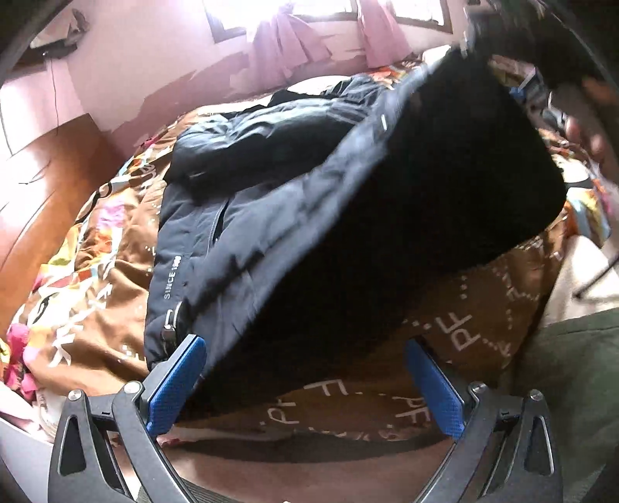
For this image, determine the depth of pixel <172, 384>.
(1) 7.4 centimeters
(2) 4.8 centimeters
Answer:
1
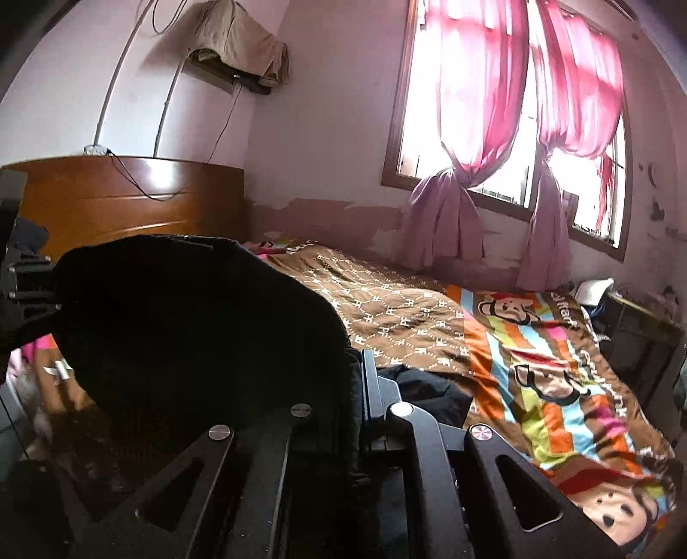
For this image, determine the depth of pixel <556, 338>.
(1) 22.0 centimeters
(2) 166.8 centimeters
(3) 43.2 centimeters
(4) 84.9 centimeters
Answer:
4
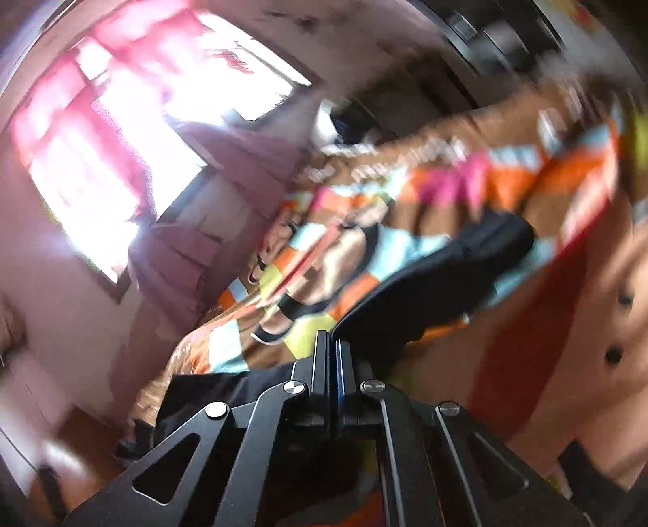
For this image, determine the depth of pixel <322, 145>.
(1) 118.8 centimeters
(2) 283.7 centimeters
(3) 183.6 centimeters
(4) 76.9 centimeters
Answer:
1
